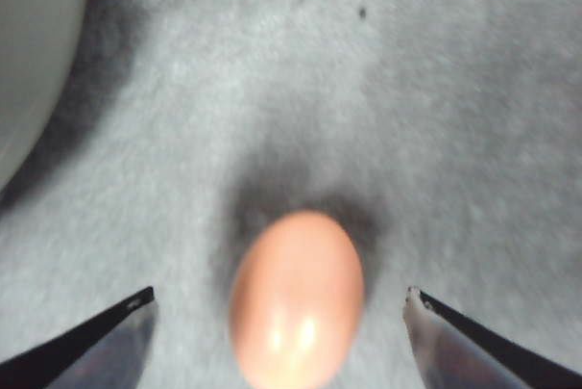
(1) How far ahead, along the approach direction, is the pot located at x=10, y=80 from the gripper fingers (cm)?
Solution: Roughly 2.0 cm.
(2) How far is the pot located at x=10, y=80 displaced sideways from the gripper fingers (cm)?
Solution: Maybe 8.1 cm left.
